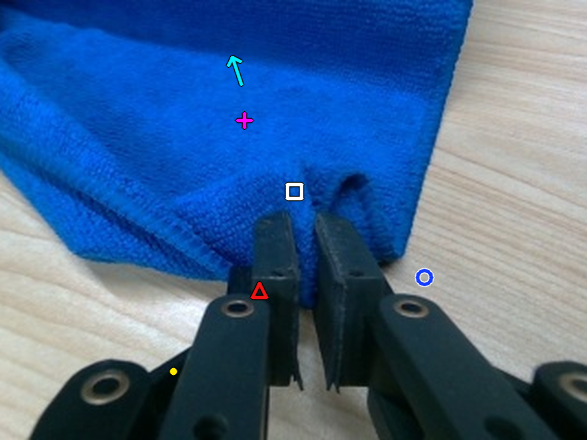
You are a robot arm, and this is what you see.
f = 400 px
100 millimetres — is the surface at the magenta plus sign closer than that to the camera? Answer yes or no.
no

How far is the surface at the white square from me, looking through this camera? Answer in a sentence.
The camera's distance to the surface at the white square comes out to 109 millimetres.

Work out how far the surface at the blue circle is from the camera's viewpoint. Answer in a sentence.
The distance between the lens and the surface at the blue circle is 116 millimetres.

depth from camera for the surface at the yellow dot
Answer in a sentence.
The z-distance from the camera to the surface at the yellow dot is 65 millimetres.

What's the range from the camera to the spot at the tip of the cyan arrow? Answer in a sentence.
The camera's distance to the spot at the tip of the cyan arrow comes out to 166 millimetres.

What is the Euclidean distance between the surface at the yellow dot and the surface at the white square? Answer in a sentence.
In the real scene, the surface at the yellow dot and the surface at the white square are separated by 58 millimetres, point to point.

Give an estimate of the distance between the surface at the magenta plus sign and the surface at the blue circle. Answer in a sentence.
The direct distance between the surface at the magenta plus sign and the surface at the blue circle works out to 81 millimetres.

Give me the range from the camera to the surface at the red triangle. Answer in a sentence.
The camera depth at the surface at the red triangle is 75 millimetres.

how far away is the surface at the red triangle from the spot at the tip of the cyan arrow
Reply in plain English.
Straight-line distance, the spot at the tip of the cyan arrow to the surface at the red triangle: 125 millimetres.

